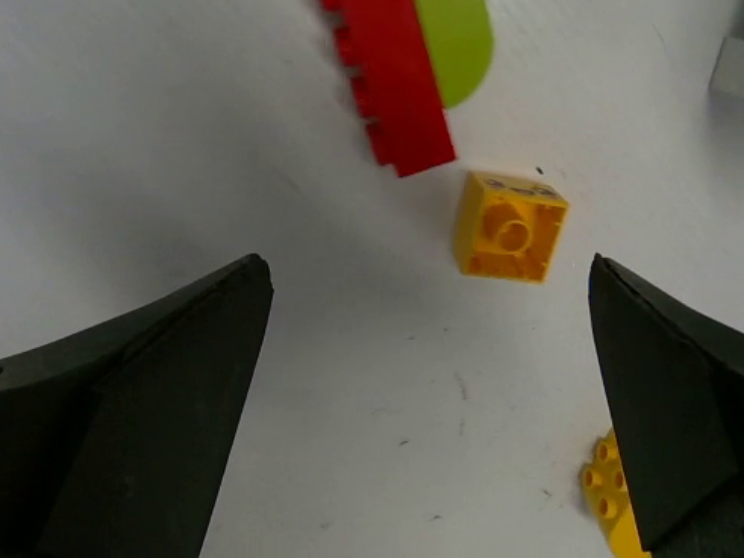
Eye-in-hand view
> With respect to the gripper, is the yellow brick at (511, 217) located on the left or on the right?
right
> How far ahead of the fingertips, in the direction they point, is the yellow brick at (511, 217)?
4.1 cm
